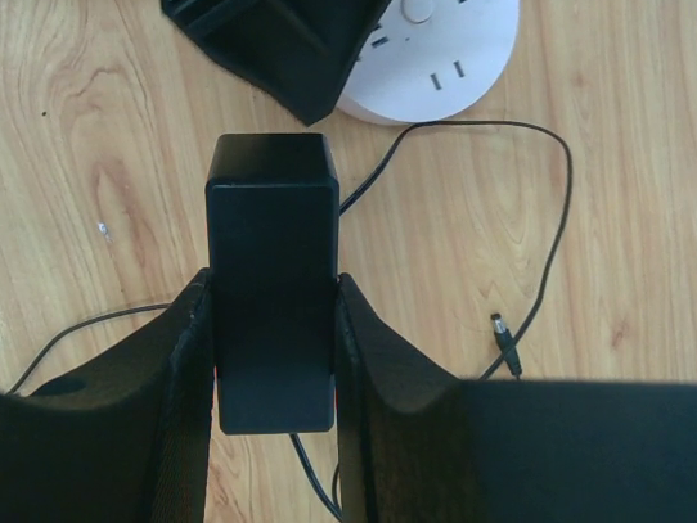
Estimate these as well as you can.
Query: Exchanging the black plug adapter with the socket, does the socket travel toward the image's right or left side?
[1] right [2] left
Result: 2
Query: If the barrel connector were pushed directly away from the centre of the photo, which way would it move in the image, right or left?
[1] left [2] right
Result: 2
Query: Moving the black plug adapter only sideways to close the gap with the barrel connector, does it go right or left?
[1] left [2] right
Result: 2
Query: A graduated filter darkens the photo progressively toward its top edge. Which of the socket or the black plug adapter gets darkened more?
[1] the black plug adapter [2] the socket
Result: 2
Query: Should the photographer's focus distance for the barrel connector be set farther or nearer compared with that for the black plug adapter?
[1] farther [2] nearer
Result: 1
